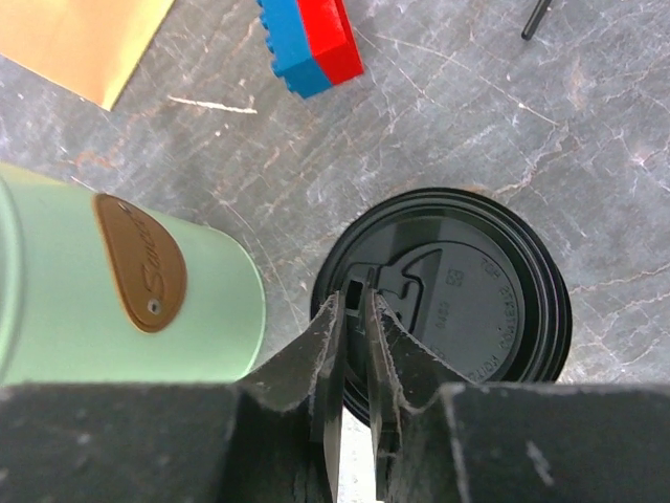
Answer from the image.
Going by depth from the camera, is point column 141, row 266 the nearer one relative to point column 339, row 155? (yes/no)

Yes.

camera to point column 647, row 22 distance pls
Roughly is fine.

20 centimeters.

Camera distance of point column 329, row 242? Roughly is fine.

24 centimeters.

